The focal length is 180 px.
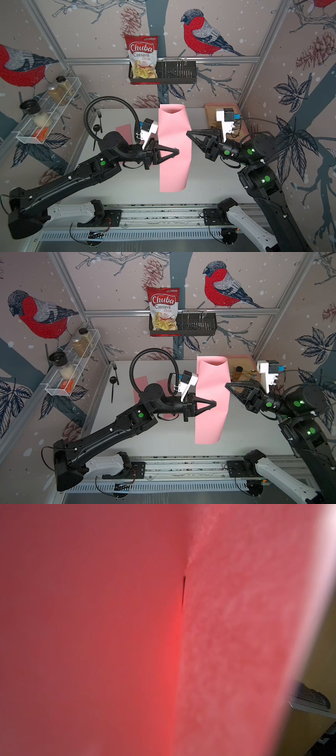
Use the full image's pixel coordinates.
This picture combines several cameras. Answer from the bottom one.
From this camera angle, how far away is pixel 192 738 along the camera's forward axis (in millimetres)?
84

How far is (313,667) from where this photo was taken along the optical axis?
0.76 meters

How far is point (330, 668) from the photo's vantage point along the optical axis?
2.493ft

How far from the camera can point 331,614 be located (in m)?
0.68

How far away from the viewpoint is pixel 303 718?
84.4cm

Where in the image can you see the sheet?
(102,616)

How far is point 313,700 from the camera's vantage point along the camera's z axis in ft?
1.92

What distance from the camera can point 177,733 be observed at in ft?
0.34
